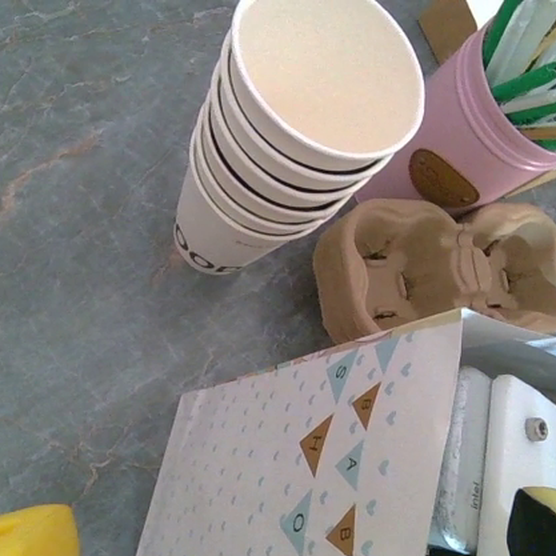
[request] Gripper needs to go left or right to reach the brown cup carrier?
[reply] The side of the gripper that the brown cup carrier is on is the right.
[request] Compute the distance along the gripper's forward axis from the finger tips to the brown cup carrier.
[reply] The brown cup carrier lies ahead of the gripper tips, along the gripper axis, by 295 millimeters.
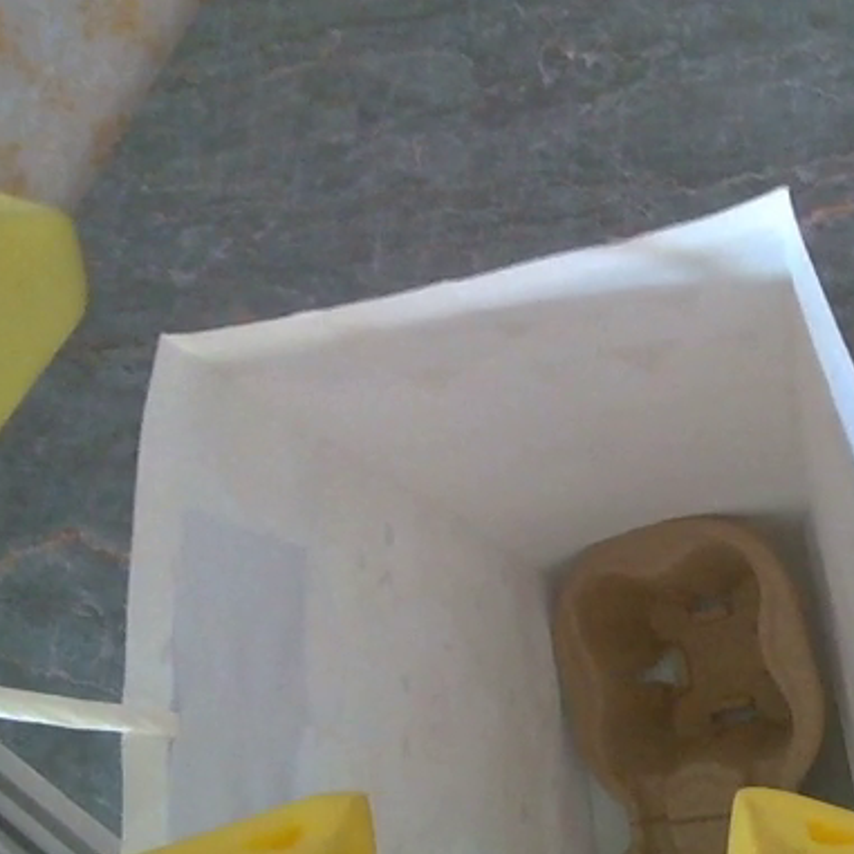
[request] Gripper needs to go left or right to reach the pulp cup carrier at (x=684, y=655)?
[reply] The side of the gripper that the pulp cup carrier at (x=684, y=655) is on is the right.
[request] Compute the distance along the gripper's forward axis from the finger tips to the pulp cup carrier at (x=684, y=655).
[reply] The pulp cup carrier at (x=684, y=655) lies ahead of the gripper tips, along the gripper axis, by 231 millimeters.
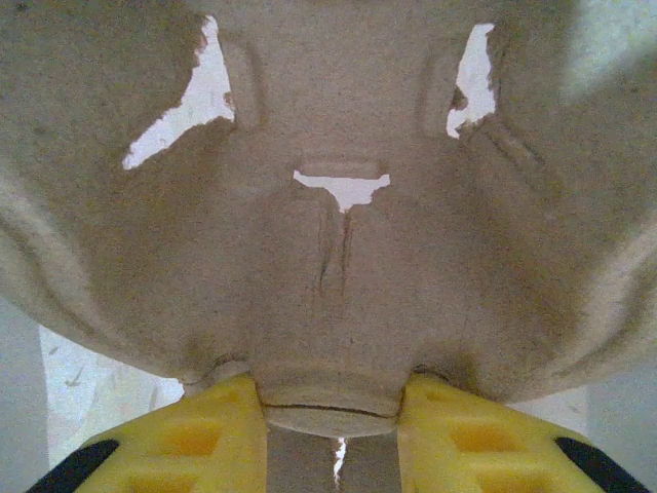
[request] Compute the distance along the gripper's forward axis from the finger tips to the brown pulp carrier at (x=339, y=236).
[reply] The brown pulp carrier at (x=339, y=236) lies ahead of the gripper tips, along the gripper axis, by 18 millimeters.
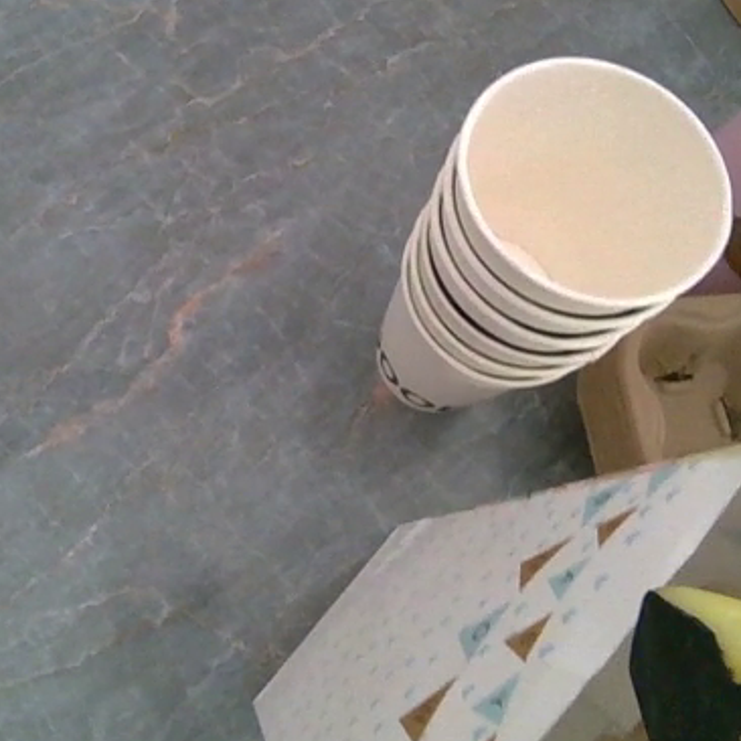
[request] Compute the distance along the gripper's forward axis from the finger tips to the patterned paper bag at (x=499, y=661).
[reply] The patterned paper bag at (x=499, y=661) lies ahead of the gripper tips, along the gripper axis, by 51 millimeters.
